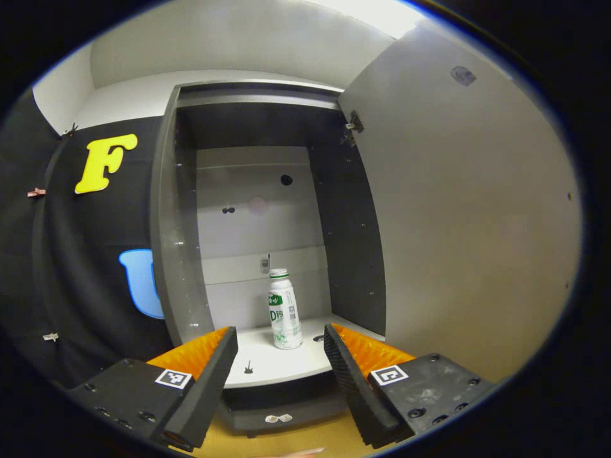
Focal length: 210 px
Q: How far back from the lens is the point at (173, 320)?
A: The depth is 0.20 m.
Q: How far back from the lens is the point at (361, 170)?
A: The depth is 0.40 m.
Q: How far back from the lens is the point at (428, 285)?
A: The depth is 0.26 m.
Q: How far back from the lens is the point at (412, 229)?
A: The depth is 0.29 m.
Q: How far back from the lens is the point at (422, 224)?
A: The depth is 0.27 m.
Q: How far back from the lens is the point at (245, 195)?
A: The depth is 0.56 m.
